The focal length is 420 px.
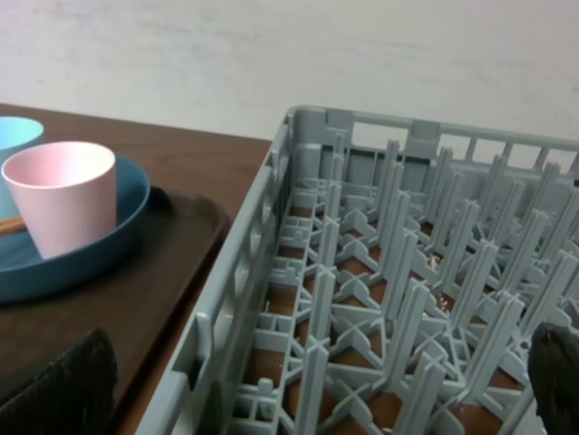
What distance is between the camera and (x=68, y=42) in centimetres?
59.0

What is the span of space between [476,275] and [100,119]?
56.7cm

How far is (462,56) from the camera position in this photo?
51.1 centimetres

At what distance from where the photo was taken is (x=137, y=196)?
387mm

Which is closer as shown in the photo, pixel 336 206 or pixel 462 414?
pixel 462 414

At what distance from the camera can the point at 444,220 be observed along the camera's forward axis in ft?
1.320

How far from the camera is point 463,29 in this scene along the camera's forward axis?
1.626 feet

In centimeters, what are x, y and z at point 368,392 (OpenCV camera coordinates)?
(4.9, 10.8, 26.0)

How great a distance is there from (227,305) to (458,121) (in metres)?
0.451

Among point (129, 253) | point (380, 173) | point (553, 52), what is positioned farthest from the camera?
point (553, 52)

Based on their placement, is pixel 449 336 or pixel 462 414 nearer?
pixel 462 414

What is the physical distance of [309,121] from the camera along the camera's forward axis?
439 millimetres

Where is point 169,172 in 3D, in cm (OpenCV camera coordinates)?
(-14.2, -5.4, 51.3)

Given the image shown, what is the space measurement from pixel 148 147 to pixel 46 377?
52.3cm

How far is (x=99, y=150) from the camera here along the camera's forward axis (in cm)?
34.3

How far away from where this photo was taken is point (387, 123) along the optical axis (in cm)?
44.0

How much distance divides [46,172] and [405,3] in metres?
0.426

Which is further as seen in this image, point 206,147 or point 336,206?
point 206,147

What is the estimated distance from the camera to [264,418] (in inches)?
9.69

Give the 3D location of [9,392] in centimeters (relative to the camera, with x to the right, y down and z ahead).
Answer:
(-4.4, 2.8, 6.9)

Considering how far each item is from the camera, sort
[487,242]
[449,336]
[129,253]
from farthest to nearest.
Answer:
[129,253]
[449,336]
[487,242]

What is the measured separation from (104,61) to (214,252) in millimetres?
374

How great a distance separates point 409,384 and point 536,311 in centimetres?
11.1
